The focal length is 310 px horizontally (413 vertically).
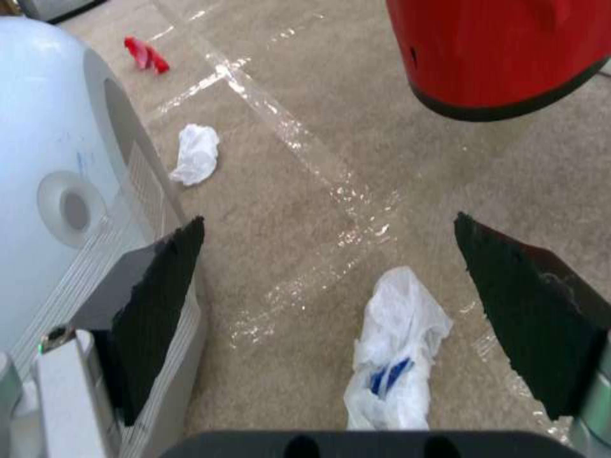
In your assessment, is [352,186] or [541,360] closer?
[541,360]

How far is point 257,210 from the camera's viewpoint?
438mm

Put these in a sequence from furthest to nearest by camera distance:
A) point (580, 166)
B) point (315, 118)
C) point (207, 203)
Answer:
point (315, 118), point (207, 203), point (580, 166)

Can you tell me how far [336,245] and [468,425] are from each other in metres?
0.19

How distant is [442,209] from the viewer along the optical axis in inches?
14.06

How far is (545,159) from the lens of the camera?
0.36 m

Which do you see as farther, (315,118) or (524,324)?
(315,118)

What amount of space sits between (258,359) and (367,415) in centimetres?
13.7

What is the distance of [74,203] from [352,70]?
0.52 m

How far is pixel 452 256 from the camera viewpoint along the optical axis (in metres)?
0.32

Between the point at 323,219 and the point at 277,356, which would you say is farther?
the point at 323,219

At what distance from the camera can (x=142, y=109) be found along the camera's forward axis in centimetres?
77.0

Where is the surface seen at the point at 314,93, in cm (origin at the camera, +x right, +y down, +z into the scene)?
(1.3, -19.2, 58.3)

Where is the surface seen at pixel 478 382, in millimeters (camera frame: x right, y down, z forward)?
(139, 93, 249)

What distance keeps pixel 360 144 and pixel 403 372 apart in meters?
0.29

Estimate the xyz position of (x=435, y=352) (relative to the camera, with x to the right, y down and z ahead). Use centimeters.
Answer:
(10.7, 7.8, 25.9)

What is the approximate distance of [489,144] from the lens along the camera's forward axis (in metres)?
0.40

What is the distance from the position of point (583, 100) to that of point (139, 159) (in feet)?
1.74

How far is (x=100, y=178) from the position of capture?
0.648 feet

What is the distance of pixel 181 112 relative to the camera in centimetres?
69.5

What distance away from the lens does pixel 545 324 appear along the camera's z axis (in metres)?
0.08

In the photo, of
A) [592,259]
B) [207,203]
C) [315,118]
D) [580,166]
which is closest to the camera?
[592,259]

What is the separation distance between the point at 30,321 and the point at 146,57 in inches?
38.10
